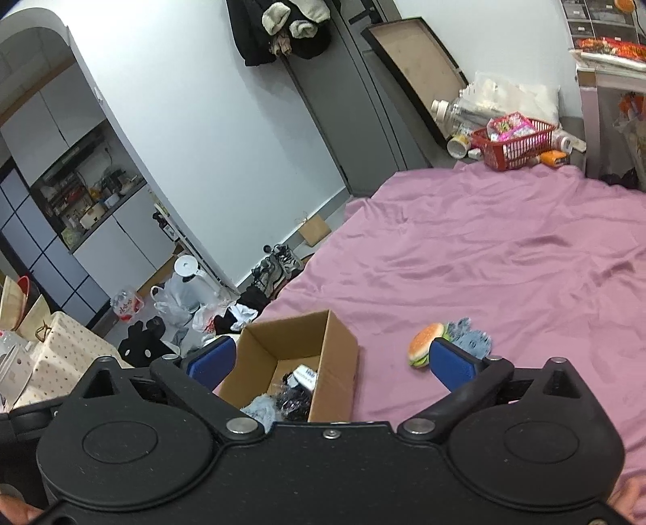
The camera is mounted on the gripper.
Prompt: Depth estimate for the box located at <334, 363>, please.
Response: About 12.4in

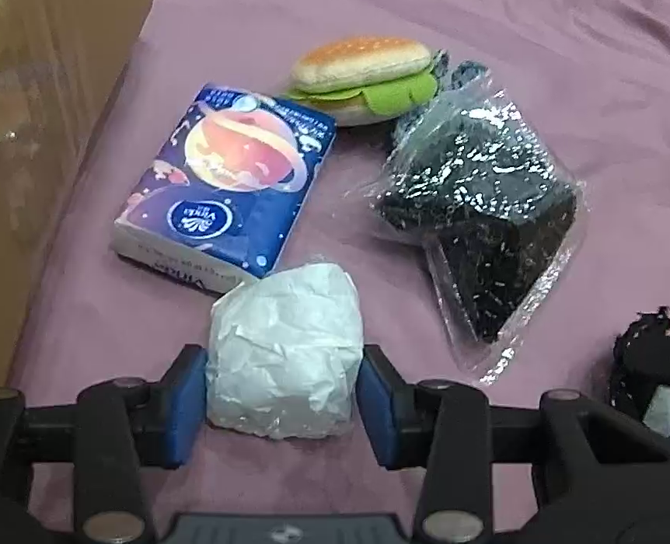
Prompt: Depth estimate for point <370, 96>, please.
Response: About 7.4in

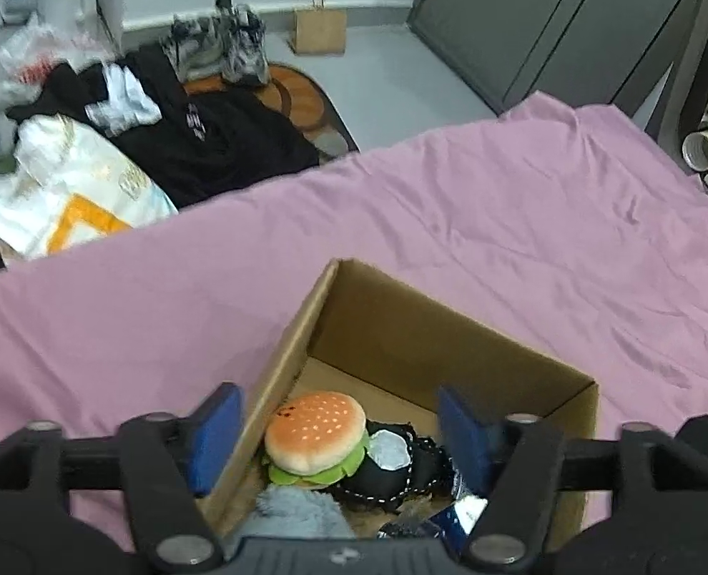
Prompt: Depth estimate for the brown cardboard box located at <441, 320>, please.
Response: About 9.8in

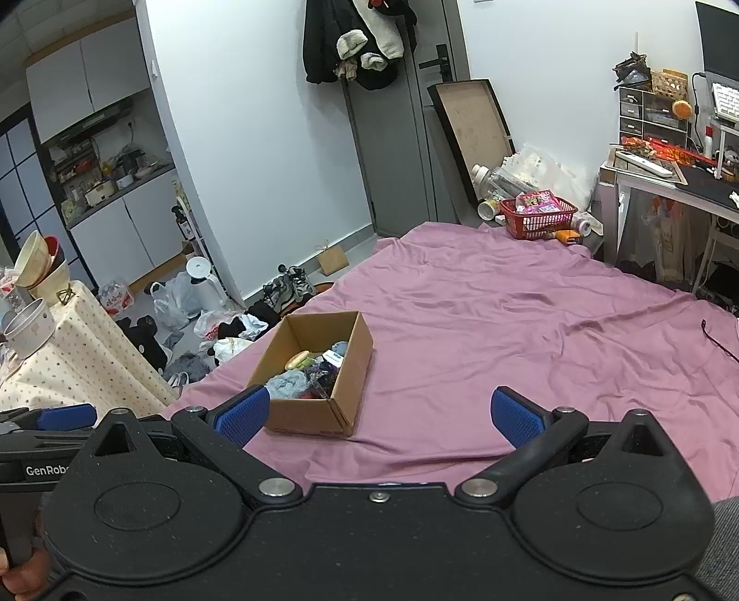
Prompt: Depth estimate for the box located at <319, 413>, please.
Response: About 17.0in

